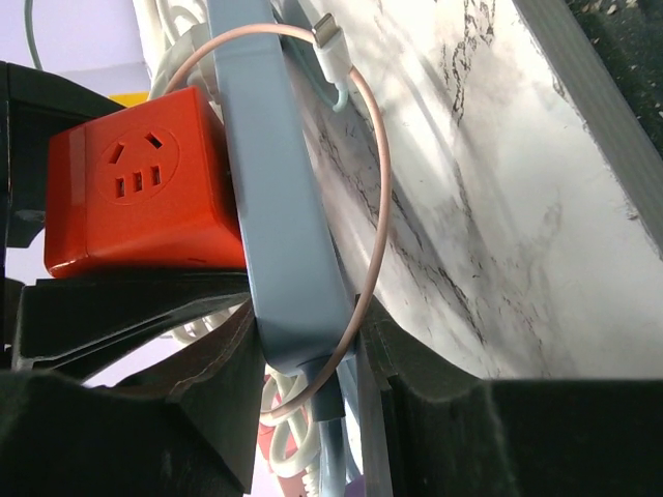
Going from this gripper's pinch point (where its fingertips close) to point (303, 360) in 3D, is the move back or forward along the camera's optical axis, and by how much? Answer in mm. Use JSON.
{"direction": "back", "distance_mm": 27}

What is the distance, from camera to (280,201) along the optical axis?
0.13 meters

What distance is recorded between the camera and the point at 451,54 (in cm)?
11.5

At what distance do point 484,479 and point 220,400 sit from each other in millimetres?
54

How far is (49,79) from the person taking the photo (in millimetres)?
153

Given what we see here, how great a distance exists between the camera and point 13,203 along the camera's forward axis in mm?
179

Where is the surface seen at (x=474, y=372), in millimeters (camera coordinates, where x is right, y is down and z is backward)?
(52, 44, -148)

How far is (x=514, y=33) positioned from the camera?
0.314ft

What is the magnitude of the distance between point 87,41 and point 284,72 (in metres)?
0.84

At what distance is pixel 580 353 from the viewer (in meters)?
0.10

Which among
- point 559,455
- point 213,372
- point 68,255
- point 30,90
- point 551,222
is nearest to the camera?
point 559,455

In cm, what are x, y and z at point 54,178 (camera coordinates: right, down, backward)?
(-9.5, -2.5, -13.6)

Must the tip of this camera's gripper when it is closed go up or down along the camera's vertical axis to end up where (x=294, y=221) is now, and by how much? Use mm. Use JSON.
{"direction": "up", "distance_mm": 29}

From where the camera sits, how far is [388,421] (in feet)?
0.22

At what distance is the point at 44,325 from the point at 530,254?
0.14 m

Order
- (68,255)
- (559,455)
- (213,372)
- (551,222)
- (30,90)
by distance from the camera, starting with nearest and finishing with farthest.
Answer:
(559,455)
(213,372)
(551,222)
(68,255)
(30,90)

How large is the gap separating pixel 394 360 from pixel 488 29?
8.5 cm

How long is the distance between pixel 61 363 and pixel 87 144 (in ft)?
0.27

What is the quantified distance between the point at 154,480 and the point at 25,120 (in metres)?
0.15

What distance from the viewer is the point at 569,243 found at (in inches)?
3.90

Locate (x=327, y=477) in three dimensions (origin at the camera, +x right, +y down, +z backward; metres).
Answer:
(-0.002, 0.070, -0.126)

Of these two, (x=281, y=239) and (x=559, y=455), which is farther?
(x=281, y=239)

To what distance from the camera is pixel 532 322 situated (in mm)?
117

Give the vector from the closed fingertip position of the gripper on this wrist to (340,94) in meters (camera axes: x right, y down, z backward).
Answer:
(0.009, -0.082, -0.012)

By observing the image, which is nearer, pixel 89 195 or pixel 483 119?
pixel 483 119

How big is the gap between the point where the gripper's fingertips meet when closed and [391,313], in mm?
56

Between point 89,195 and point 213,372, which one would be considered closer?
point 213,372
